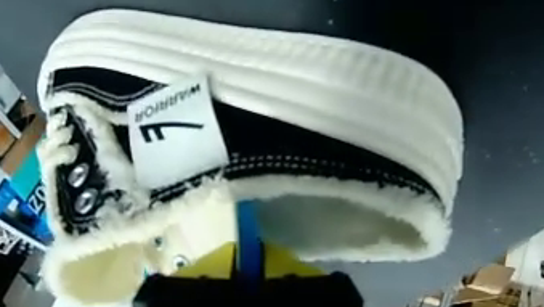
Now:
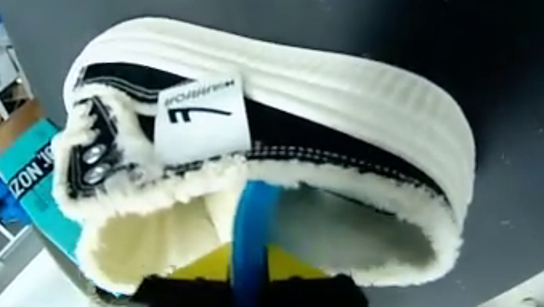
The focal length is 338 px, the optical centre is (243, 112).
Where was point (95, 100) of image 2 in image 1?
[68, 109]
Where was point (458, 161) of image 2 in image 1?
moved
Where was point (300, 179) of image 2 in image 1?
moved
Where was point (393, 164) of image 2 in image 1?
moved
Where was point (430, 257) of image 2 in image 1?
moved
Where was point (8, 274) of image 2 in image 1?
hidden
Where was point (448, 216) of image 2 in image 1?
moved
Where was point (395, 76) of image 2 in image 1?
moved
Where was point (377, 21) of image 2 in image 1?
out of view
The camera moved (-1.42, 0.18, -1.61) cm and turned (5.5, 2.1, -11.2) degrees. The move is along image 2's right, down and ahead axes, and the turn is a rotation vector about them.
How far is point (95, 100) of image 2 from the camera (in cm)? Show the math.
Same point in image 1: (68, 109)
Lens distortion: too large to triangulate
Estimated depth ~ 17.2 cm
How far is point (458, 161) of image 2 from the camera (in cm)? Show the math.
Same point in image 1: it moved, so can't triangulate
Estimated depth ~ 9.2 cm
